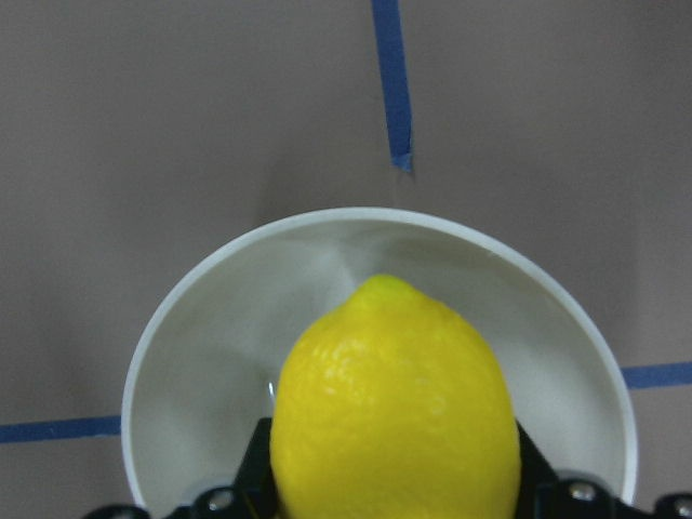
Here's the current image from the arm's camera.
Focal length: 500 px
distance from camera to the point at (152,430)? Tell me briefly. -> Measured from the camera, the point at (152,430) is 16.6 centimeters away.
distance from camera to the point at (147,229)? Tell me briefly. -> Measured from the camera, the point at (147,229) is 22.0 centimeters away.
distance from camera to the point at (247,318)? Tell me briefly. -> Measured from the camera, the point at (247,318) is 19.6 centimeters away.
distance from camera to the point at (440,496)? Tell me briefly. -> Measured from the camera, the point at (440,496) is 11.3 centimeters away.
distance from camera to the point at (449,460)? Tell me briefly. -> Measured from the camera, the point at (449,460) is 11.3 centimeters away.
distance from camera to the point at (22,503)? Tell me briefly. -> Measured from the camera, the point at (22,503) is 26.1 centimeters away.
